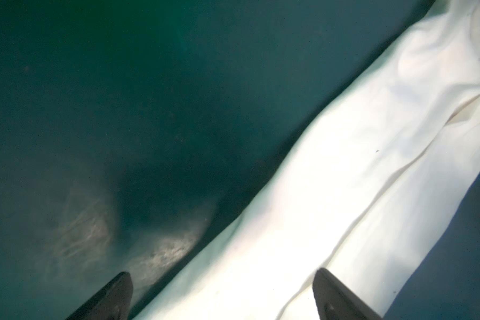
Please report the distance between the lens and the white cloth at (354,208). Answer in cm.
Answer:
17.3 centimeters.
How far should the hand move laterally to line up with the white cloth? Answer in cm.
Answer:
13.3 centimeters right.
